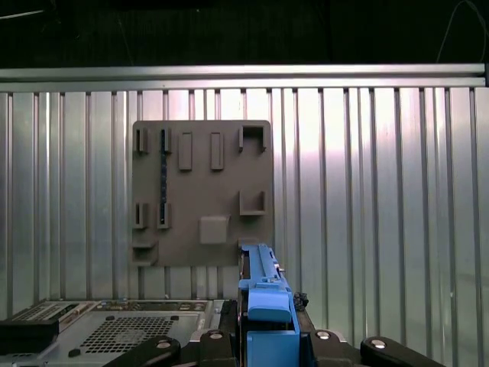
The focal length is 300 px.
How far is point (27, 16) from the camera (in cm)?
114.6
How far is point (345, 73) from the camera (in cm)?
46.3
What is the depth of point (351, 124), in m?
0.46
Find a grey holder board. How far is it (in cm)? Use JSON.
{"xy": [212, 204], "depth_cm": 44.7}
